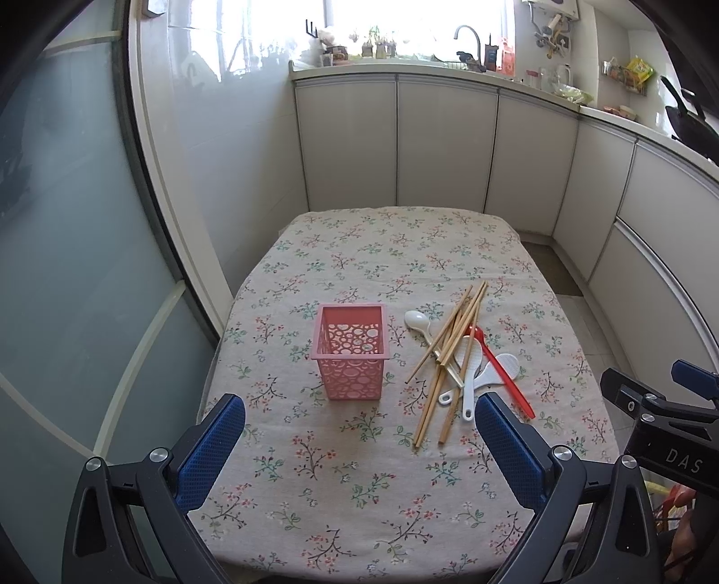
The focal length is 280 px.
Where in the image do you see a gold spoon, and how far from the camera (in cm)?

I don't see a gold spoon.

Point to a red spoon.

(503, 375)

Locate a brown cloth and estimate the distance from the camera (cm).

The camera can't see the brown cloth from here.

distance from camera to the surface at (366, 550) (cm)?

20.8 cm

